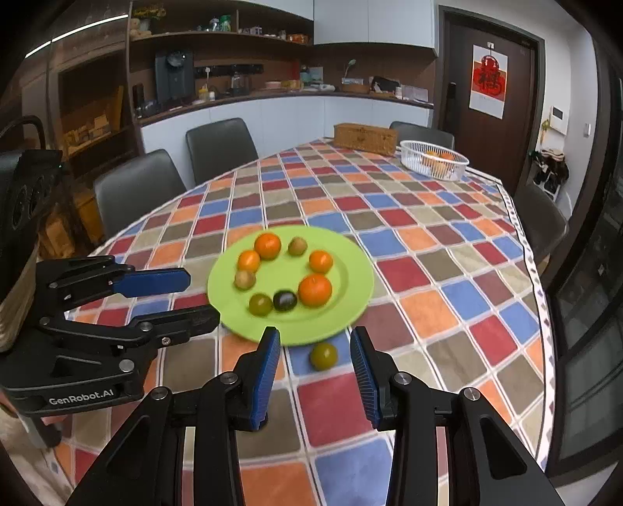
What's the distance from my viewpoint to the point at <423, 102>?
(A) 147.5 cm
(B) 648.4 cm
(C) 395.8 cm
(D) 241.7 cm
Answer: A
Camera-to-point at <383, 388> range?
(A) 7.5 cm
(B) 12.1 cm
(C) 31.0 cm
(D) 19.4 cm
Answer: A
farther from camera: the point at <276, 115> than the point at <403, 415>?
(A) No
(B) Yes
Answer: B
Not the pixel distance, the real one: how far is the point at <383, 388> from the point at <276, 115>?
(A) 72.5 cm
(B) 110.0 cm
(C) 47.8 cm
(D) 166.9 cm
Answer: D
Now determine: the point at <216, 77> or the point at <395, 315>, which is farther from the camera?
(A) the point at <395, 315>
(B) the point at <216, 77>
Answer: B
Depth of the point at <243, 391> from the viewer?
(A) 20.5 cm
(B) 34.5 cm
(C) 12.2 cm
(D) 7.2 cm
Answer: D
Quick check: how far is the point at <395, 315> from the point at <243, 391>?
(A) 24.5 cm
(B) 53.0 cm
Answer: A
